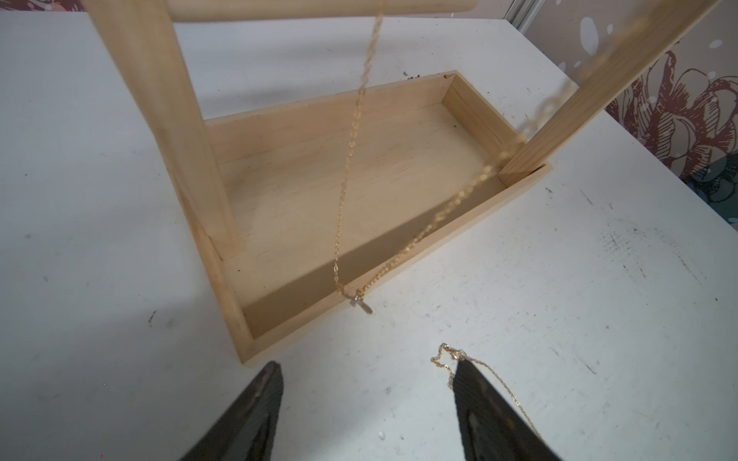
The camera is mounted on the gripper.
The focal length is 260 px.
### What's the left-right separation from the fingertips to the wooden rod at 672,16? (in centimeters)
Right by 18.4 centimeters.

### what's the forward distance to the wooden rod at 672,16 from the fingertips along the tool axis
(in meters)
Around 0.129 meters.

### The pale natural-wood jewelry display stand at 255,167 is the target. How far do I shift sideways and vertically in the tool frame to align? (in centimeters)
Left by 9.3 centimeters / up by 3.1 centimeters.

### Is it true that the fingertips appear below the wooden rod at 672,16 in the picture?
Yes.

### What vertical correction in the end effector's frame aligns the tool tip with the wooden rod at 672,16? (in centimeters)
Up by 12.3 centimeters.

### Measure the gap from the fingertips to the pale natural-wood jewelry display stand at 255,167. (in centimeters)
Around 17.9 centimeters.

